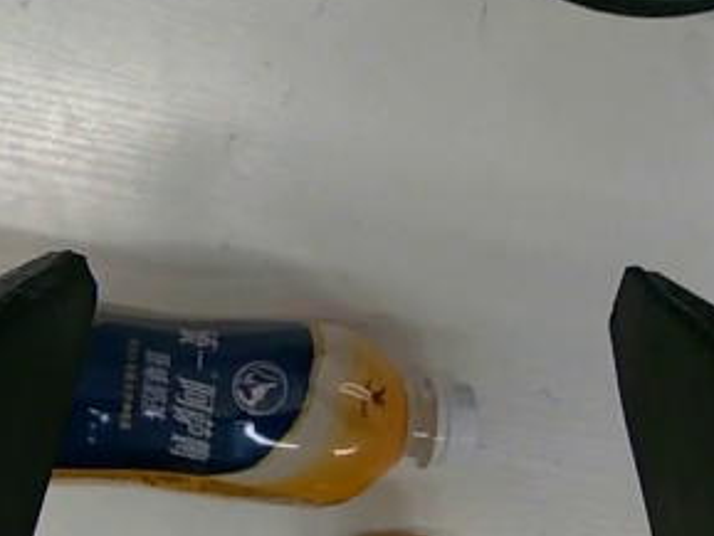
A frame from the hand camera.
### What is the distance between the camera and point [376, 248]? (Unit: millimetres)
~376 mm

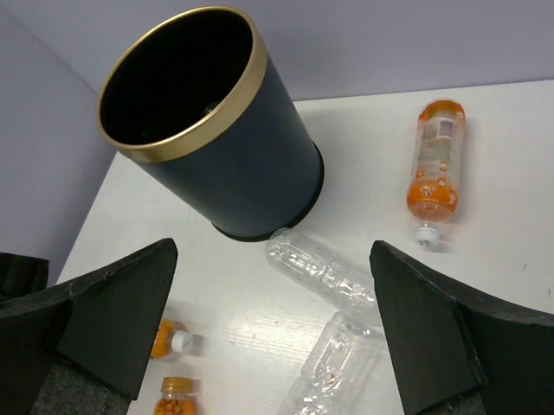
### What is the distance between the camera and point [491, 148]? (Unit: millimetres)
~491 mm

